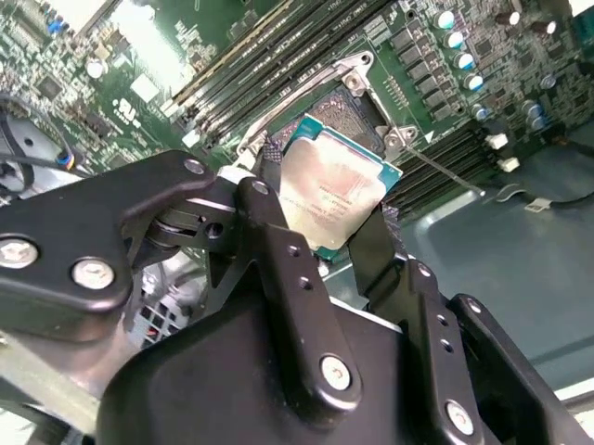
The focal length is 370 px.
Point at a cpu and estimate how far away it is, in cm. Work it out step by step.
Pixel: (342, 184)
Edges: (281, 162), (366, 217)
Apparent size = √((366 - 281)² + (217 - 162)²) = 101 px
Actual size ≈ 4.2 cm
Depth = focal length × actual size / apparent size = 370 × 4.2 / 101 = 15.4 cm
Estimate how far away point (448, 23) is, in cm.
19.6
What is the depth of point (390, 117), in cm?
23.0
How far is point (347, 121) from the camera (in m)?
0.231
